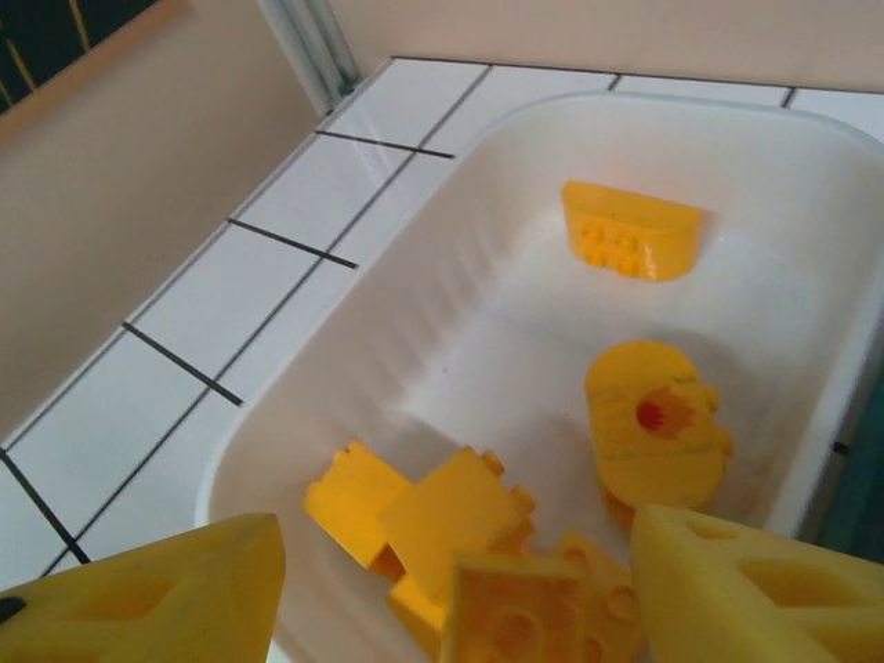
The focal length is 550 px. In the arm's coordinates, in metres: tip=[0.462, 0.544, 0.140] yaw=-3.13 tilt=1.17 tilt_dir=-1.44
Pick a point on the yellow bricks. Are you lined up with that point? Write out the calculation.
Yellow bricks: pixel (457, 520)
Where the gripper would land if lowered vertically: (521, 619)
Gap right in the picture ≈ -0.018 m
Gap up in the picture ≈ 0.030 m
Picture right, in the arm's axes = (cos(yaw), sin(yaw)) = (cos(-3.13), sin(-3.13)) = (-1.000, -0.012)
Picture up, in the arm's axes = (-sin(yaw), cos(yaw)) = (0.012, -1.000)
Move = gap right · picture right + gap up · picture up = -0.018 · (-1.000, -0.012) + 0.030 · (0.012, -1.000) = (0.018, -0.030) m
New position = tip + move = (0.462, 0.544) + (0.018, -0.030) = (0.480, 0.514) m
Length of the move = √(0.018² + (-0.030)²) = 0.035 m
Lined up (within 0.02 m)? 0.035 ≥ 0.02, so no
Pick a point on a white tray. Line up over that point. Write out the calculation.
White tray: pixel (415, 318)
Where the gripper would land if lowered vertically: (521, 619)
Gap right in the picture ≈ -0.038 m
Gap up in the picture ≈ 0.130 m
Picture right, in the arm's axes = (cos(yaw), sin(yaw)) = (cos(-3.13), sin(-3.13)) = (-1.000, -0.012)
Picture up, in the arm's axes = (-sin(yaw), cos(yaw)) = (0.012, -1.000)
Move = gap right · picture right + gap up · picture up = -0.038 · (-1.000, -0.012) + 0.130 · (0.012, -1.000) = (0.040, -0.130) m
New position = tip + move = (0.462, 0.544) + (0.040, -0.130) = (0.502, 0.414) m
Length of the move = √(0.040² + (-0.130)²) = 0.136 m
Lined up before moving (within 0.02 m)? 0.136 ≥ 0.02, so no
